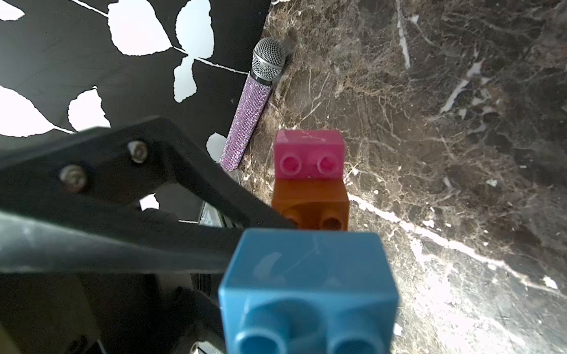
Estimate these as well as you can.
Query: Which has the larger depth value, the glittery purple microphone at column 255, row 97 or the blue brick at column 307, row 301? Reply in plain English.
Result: In this photo, of the glittery purple microphone at column 255, row 97 and the blue brick at column 307, row 301, the more distant one is the glittery purple microphone.
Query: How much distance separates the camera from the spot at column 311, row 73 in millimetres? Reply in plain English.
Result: From the lens, the spot at column 311, row 73 is about 358mm away.
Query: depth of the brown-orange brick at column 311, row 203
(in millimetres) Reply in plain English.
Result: The brown-orange brick at column 311, row 203 has a depth from the camera of 105mm.
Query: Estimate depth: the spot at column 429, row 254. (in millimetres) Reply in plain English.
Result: The spot at column 429, row 254 sits 195mm from the camera.
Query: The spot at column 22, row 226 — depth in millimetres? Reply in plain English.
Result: In this image, the depth of the spot at column 22, row 226 is roughly 68mm.
